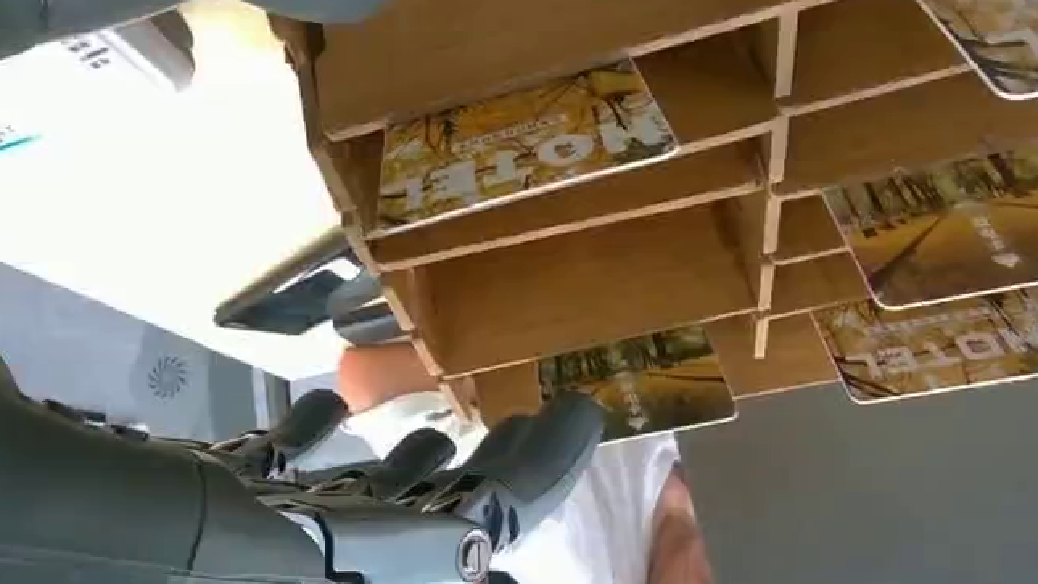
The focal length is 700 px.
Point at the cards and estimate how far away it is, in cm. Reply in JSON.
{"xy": [525, 140], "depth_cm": 13.4}
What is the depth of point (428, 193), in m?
0.13
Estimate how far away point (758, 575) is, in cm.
35.4
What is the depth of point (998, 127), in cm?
16.7
